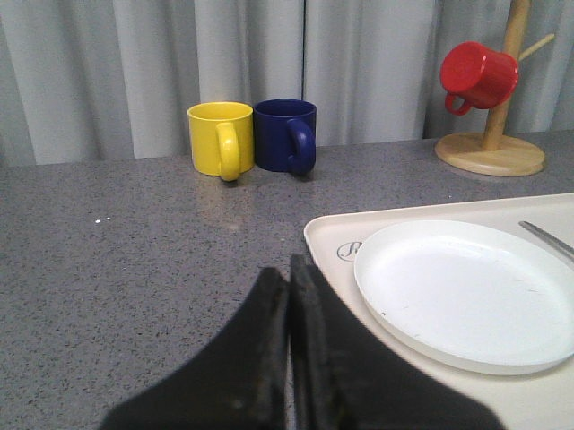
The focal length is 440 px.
- So how far is the spot at pixel (30, 417) from the spot at pixel (523, 173) in mm? Roughly is fine. Say it as you would aloud.
- five hundred ninety-six millimetres
- Looking at this photo, would you say the spot at pixel (96, 311) is nearer to the camera than the spot at pixel (30, 417)? Yes or no?
- no
- What distance separates the spot at pixel (442, 315) from the camera in mm? Roughly is fine. Say it as you would aloud.
- three hundred fifty-three millimetres
- depth of the spot at pixel (491, 94) relative to the spot at pixel (560, 395), how much more
[mm] Roughly is fine. Say it as you would aloud.
- two hundred sixty-four millimetres
